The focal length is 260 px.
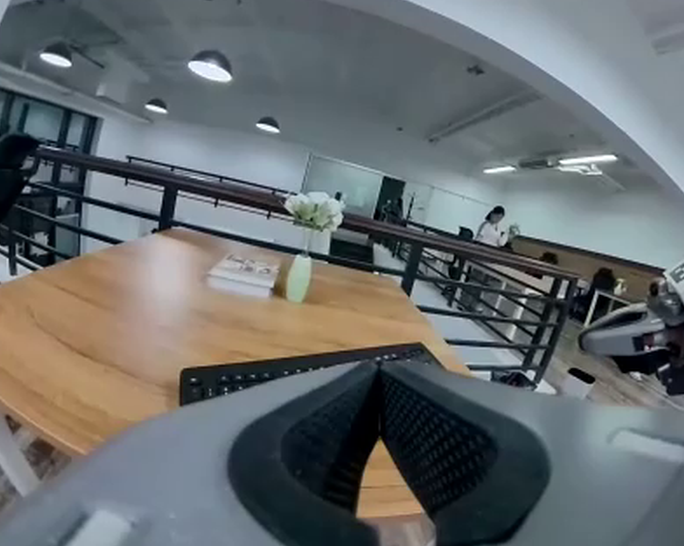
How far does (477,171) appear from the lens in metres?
5.64

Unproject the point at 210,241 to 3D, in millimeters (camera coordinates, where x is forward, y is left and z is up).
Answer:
(1032, 539, 117)

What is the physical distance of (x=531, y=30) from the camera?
96.3cm

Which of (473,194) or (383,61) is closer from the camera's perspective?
(383,61)

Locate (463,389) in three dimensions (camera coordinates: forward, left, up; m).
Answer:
(0.079, -0.039, -0.040)

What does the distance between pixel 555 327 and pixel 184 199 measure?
7410 millimetres

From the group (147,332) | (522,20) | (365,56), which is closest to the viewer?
(147,332)

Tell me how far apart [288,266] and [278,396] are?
955 mm

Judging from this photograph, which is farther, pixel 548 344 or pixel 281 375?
pixel 548 344

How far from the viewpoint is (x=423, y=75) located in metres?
3.34

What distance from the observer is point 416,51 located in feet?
9.17

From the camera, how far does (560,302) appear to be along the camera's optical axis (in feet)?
5.15

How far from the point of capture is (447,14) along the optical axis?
929mm

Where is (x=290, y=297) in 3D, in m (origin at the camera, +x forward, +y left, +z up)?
(0.724, 0.140, -0.067)

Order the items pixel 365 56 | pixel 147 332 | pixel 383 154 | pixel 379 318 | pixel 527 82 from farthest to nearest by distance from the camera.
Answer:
pixel 383 154 → pixel 365 56 → pixel 527 82 → pixel 379 318 → pixel 147 332

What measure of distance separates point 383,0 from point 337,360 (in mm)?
1667

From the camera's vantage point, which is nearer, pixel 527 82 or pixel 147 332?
pixel 147 332

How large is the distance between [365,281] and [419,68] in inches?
154.89

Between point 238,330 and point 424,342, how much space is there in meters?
0.45

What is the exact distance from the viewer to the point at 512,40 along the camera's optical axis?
98.2cm

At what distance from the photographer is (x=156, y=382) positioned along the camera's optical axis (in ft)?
1.10

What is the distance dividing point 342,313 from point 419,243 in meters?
0.75

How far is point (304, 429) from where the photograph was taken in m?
0.07
